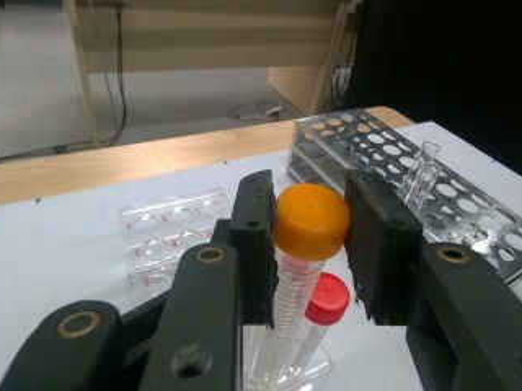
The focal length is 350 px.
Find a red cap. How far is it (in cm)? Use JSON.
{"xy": [328, 303], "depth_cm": 14.7}
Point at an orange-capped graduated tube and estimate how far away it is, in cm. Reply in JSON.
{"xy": [309, 232], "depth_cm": 9.3}
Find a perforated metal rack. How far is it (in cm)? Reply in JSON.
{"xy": [343, 139], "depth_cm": 37.0}
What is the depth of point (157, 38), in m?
1.389
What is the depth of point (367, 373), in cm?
25.6
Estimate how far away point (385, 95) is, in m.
1.472
